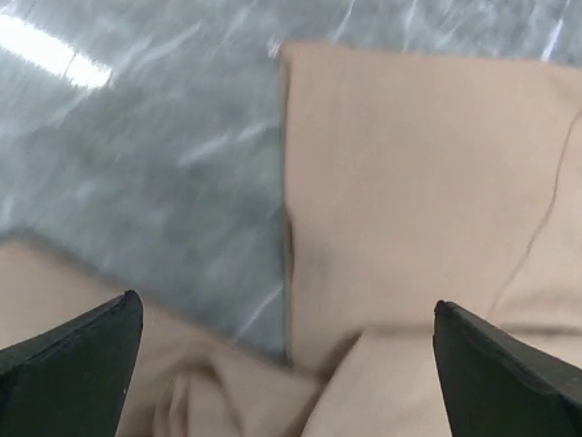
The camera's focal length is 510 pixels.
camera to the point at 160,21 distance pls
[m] 0.212
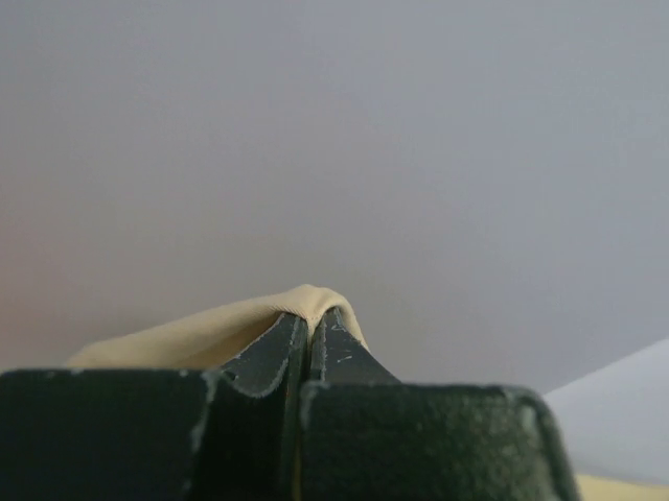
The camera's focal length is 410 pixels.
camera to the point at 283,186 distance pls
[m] 0.329
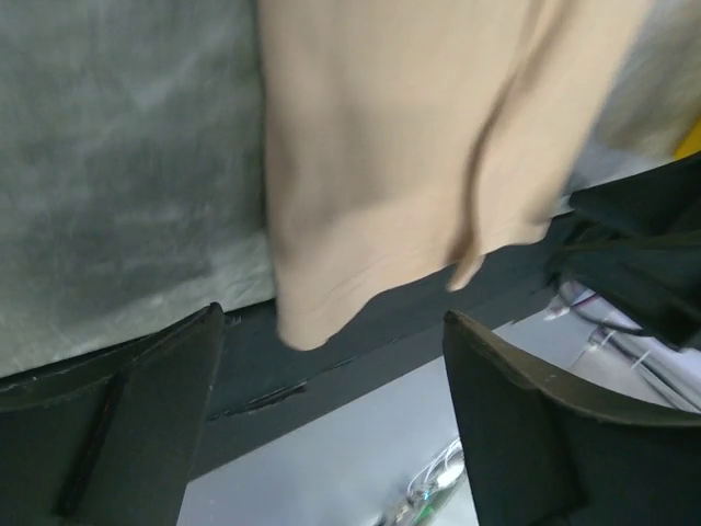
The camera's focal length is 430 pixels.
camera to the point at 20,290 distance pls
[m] 0.126
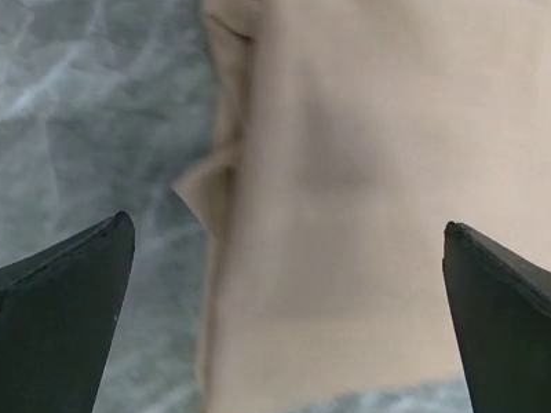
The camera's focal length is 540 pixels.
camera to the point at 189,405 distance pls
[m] 0.250
